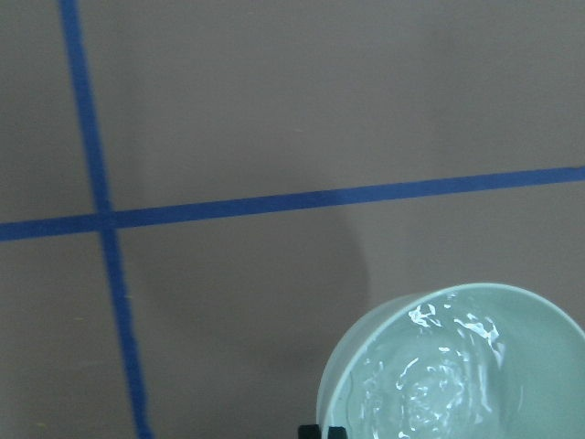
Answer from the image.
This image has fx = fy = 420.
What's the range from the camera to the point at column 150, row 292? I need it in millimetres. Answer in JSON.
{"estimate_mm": 253}
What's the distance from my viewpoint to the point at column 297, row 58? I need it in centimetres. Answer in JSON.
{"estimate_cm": 25.5}
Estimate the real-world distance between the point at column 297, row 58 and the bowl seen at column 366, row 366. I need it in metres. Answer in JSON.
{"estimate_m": 0.179}
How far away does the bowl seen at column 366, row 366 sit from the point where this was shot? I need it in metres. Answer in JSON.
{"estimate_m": 0.217}
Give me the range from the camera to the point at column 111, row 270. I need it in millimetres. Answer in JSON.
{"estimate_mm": 249}
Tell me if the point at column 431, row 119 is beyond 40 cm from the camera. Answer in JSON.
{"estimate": false}
